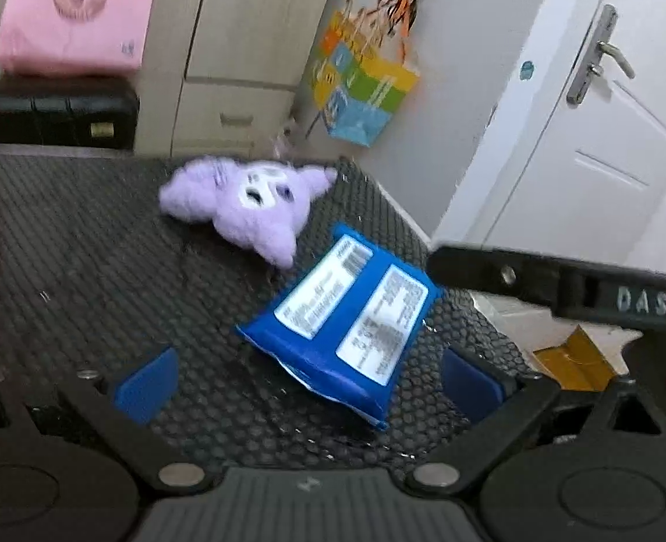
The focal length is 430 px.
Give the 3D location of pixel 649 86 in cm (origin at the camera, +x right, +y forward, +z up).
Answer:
(77.4, 76.8, 42.4)

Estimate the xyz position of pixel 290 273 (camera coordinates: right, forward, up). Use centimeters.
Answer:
(-2.7, 27.5, -0.2)

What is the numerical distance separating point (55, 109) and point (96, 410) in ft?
2.64

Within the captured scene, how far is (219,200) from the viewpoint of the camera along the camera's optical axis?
0.862ft

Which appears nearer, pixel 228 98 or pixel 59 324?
pixel 59 324

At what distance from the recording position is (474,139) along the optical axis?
703mm

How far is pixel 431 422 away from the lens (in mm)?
218

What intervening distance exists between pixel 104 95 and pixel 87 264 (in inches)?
26.25

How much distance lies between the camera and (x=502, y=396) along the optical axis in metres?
0.10

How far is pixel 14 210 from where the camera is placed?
225 millimetres

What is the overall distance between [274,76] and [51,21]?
634 millimetres

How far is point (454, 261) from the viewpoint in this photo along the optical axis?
0.17 metres

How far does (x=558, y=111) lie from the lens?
707 millimetres

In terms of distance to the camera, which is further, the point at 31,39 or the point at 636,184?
the point at 636,184

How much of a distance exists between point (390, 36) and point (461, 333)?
72.4cm

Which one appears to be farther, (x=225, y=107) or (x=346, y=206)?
(x=225, y=107)

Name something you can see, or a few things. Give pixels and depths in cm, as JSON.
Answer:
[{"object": "purple plush toy", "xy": [245, 206], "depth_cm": 26.0}, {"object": "black textured table", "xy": [67, 261], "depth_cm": 21.5}, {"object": "white door", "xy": [620, 80], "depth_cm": 71.8}]

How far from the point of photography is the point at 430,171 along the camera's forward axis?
79.9 cm
